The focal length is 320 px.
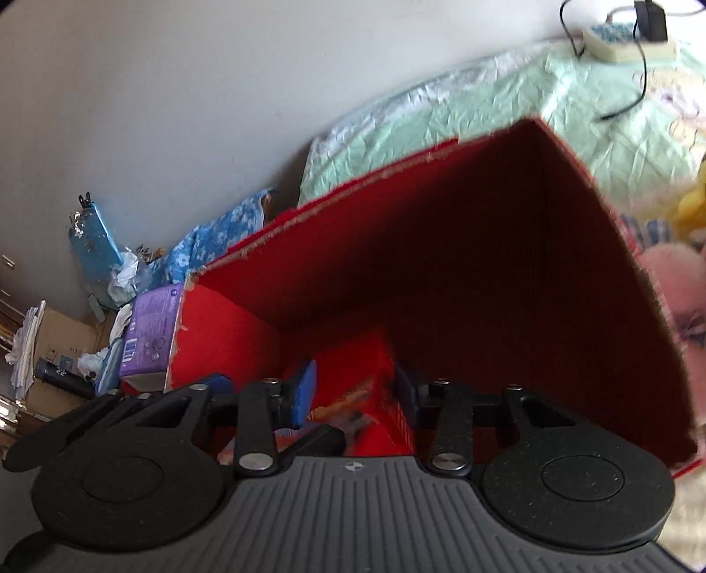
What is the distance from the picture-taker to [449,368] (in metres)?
0.23

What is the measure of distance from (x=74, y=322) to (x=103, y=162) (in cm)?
60.2

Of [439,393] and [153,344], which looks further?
[153,344]

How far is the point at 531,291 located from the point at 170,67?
606 mm

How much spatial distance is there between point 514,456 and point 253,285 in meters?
0.24

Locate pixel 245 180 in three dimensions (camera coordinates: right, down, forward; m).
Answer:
(-0.224, -0.216, 0.624)

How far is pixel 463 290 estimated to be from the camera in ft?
0.84

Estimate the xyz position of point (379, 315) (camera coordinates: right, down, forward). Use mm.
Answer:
(21, 26, 287)

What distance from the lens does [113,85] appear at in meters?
0.40

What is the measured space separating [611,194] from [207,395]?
12.68 inches

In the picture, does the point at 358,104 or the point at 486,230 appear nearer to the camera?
the point at 486,230

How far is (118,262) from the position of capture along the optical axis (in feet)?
2.20

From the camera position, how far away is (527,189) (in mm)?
186

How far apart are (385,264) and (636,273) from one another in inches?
7.07

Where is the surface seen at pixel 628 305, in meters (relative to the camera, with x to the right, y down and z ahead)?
(0.115, 0.008, 0.103)

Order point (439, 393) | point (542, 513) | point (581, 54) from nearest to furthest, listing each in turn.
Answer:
point (542, 513)
point (439, 393)
point (581, 54)

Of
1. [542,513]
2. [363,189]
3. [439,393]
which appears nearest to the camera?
[542,513]

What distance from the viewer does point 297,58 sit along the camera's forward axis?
420 mm

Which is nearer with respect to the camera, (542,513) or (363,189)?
(542,513)

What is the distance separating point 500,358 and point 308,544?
209 mm

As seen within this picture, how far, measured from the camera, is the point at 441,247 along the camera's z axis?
0.23 meters

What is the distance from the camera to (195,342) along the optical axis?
0.24 meters

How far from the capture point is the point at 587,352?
0.18m
